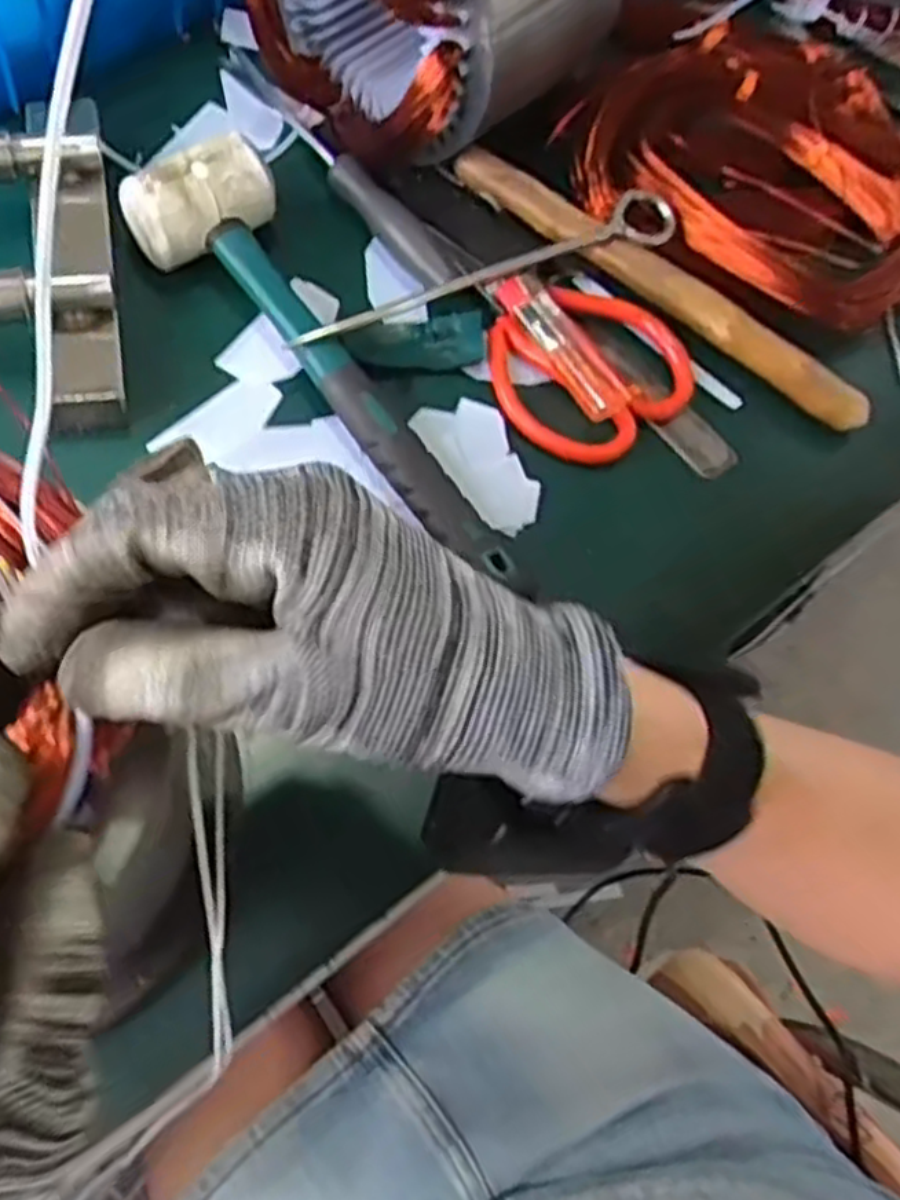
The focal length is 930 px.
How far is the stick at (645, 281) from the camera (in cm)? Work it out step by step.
Endpoints: (462, 153), (869, 422)
True size ≈ 25.3 cm
Size in the image = sqrt((869 - 462)^2 + (422 - 153)^2) = 488 px
Depth = focal length * true size / size in the image = 930 * 25.3 / 488 = 48.2 cm
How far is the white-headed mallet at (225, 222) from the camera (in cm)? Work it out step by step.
Endpoints: (228, 132), (515, 588)
True size ≈ 25.7 cm
Size in the image = sqrt((515 - 228)^2 + (588 - 132)^2) = 539 px
Depth = focal length * true size / size in the image = 930 * 25.7 / 539 = 44.3 cm
